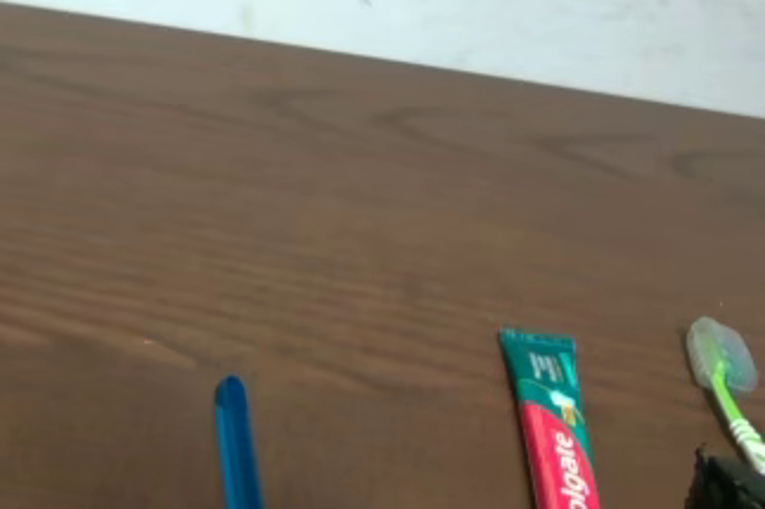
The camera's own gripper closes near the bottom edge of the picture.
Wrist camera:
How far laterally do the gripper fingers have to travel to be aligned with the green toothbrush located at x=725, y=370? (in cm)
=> right by 19.3 cm
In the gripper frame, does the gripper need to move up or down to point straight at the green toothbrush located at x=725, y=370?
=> down
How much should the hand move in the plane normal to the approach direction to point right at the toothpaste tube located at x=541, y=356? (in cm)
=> right by 10.5 cm; down by 12.6 cm
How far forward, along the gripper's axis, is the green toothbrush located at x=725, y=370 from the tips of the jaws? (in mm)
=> 214 mm
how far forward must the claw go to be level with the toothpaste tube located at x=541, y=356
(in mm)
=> 209 mm
